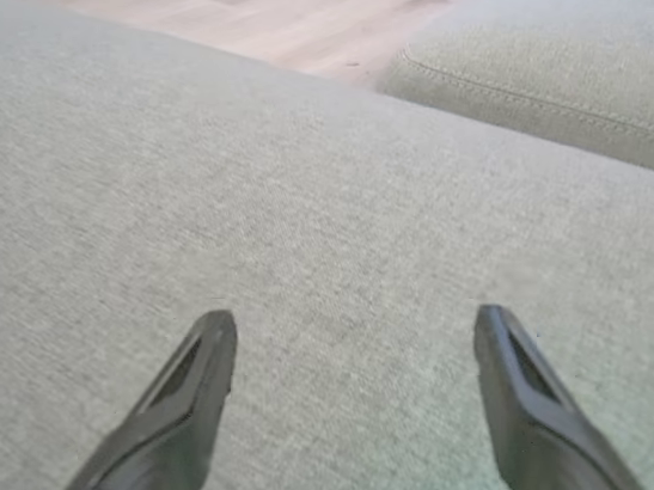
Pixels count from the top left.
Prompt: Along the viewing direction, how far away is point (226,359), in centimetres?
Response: 10.1 centimetres

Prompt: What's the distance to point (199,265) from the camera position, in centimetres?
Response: 16.7 centimetres

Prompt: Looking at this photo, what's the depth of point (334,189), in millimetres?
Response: 206 millimetres

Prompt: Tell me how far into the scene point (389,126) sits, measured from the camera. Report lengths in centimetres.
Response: 26.8 centimetres

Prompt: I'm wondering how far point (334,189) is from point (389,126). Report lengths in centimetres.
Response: 7.6 centimetres

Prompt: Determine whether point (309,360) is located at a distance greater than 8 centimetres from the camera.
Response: yes

